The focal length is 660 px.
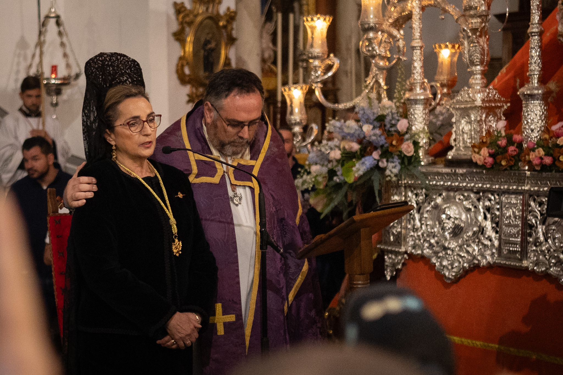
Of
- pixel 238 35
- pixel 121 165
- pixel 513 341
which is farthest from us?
pixel 238 35

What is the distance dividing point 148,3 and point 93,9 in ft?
1.75

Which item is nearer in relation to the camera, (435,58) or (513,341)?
(513,341)

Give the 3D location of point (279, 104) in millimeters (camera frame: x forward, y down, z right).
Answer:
(9758, -1237, -22)

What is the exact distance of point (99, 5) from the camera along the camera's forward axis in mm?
6352

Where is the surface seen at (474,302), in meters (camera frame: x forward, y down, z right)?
(3.98, 0.70, 1.17)

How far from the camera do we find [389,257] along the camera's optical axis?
4316 millimetres

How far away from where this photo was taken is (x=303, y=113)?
6000 mm

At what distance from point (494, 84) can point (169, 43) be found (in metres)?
3.47

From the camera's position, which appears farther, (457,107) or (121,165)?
(457,107)

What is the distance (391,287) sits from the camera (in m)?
1.28

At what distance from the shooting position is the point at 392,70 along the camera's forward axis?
9.62 m

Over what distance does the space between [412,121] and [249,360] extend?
3.39m

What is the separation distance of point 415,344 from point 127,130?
6.14ft

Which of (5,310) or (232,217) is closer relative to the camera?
(5,310)

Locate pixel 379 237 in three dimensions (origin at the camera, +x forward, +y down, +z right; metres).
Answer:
(4.40, 0.33, 0.66)

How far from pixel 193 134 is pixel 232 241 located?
594 millimetres

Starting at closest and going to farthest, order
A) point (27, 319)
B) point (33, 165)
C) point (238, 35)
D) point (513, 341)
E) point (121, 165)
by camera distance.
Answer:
point (27, 319) < point (121, 165) < point (513, 341) < point (33, 165) < point (238, 35)

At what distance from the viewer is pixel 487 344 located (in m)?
3.90

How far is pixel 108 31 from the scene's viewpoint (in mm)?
6402

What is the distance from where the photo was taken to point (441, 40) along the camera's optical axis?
9023 millimetres

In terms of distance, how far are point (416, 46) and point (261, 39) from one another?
557 cm

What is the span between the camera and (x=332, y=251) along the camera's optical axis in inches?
126
